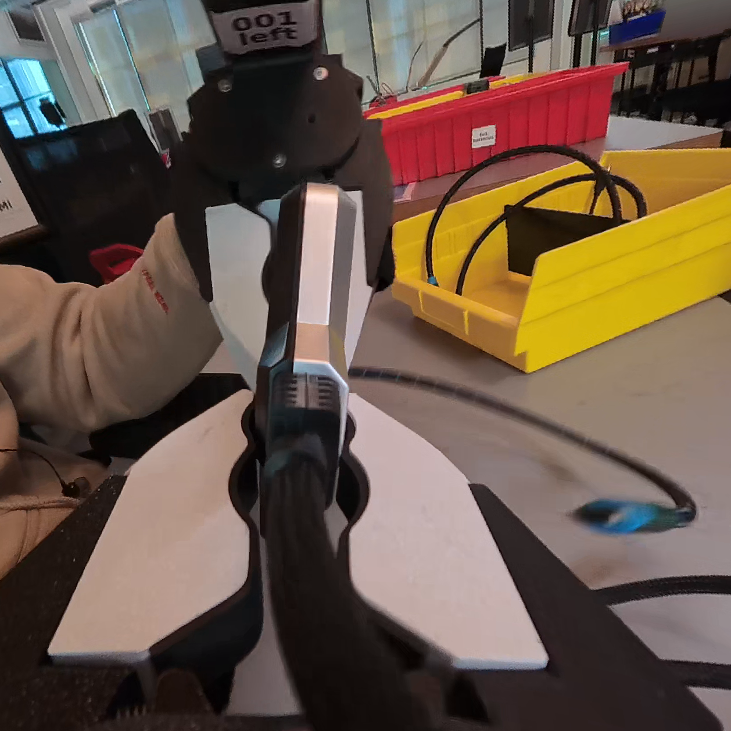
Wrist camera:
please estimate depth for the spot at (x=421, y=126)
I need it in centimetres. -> It's 92.0 centimetres away.
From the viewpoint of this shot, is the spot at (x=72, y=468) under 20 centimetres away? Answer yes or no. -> no
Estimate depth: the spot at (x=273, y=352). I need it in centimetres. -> Somewhere near 10.3 centimetres.
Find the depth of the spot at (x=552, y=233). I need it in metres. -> 0.530 metres.
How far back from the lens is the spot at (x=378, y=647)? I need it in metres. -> Somewhere near 0.055 metres.
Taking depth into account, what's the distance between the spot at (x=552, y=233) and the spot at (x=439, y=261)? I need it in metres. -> Best guess: 0.112 metres.
